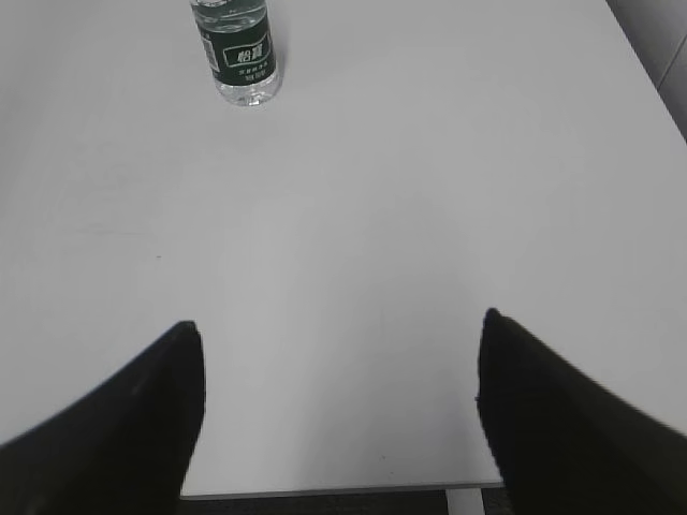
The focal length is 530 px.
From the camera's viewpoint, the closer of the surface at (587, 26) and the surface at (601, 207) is the surface at (601, 207).
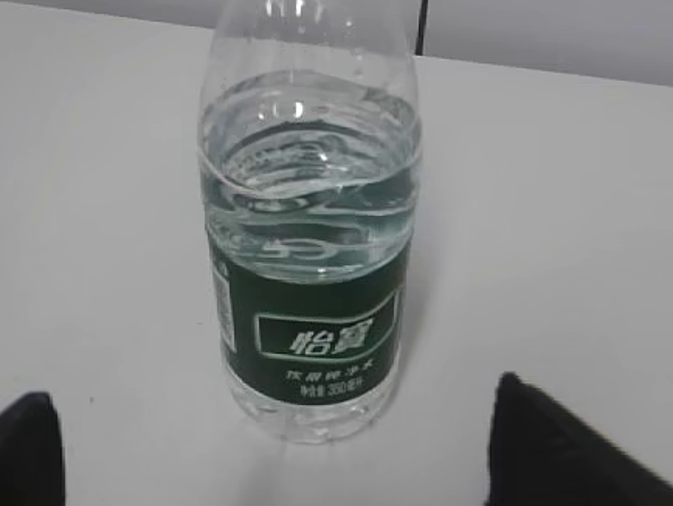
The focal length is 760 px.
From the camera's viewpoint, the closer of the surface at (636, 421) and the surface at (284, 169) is the surface at (284, 169).
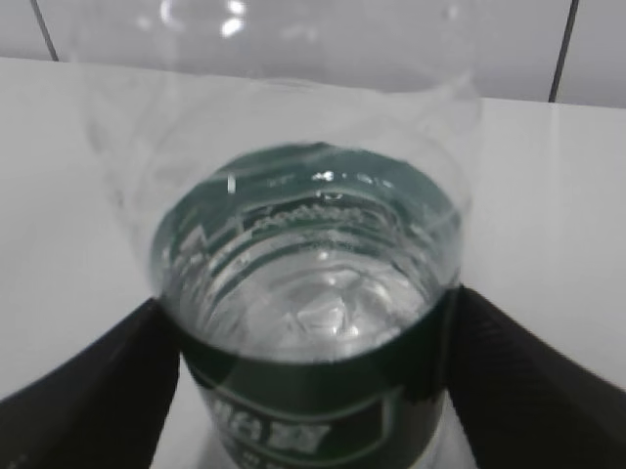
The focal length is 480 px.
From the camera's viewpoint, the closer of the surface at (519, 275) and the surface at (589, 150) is the surface at (519, 275).
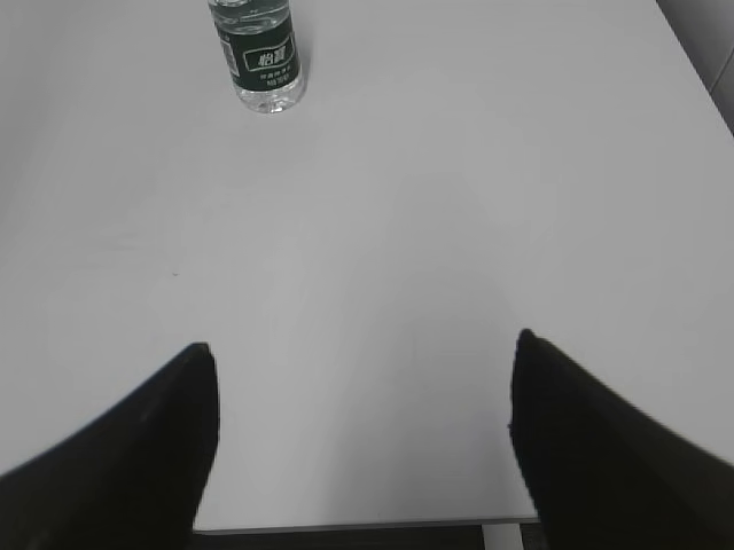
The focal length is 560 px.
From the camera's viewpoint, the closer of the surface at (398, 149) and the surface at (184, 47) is the surface at (398, 149).
